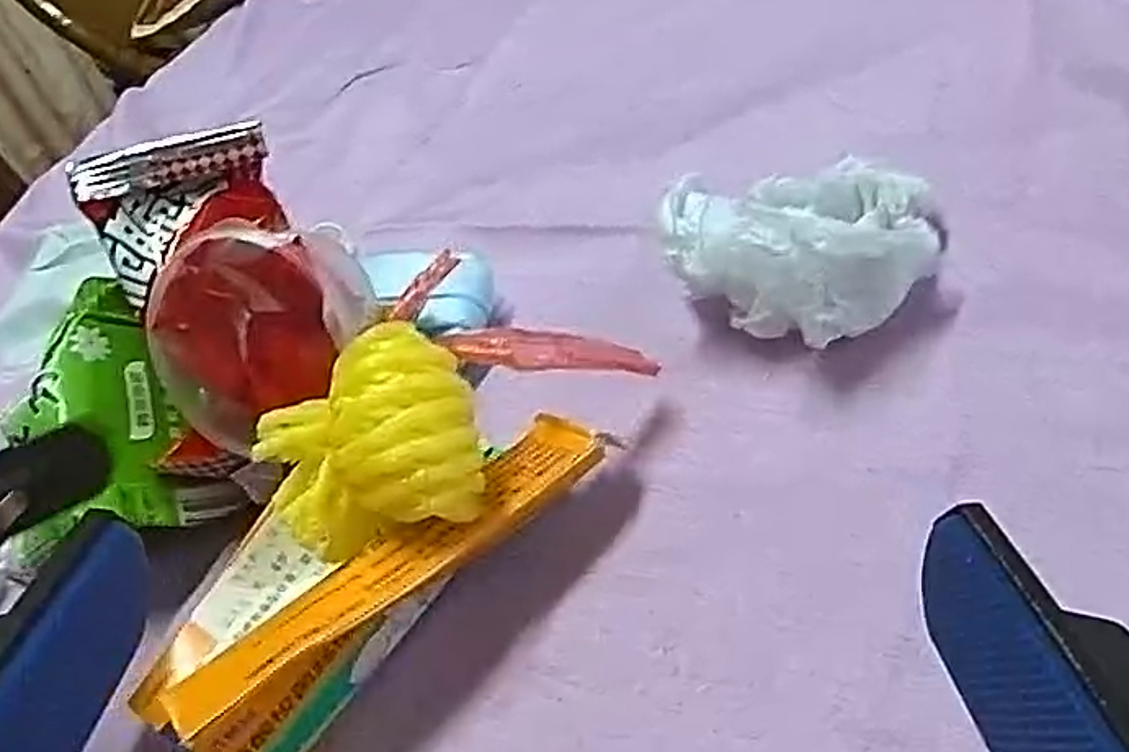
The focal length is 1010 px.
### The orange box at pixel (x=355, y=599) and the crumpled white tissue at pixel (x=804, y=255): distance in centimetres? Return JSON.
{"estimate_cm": 11.4}

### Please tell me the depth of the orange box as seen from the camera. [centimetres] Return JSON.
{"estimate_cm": 18.0}

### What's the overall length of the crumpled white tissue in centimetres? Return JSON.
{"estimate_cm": 6.3}

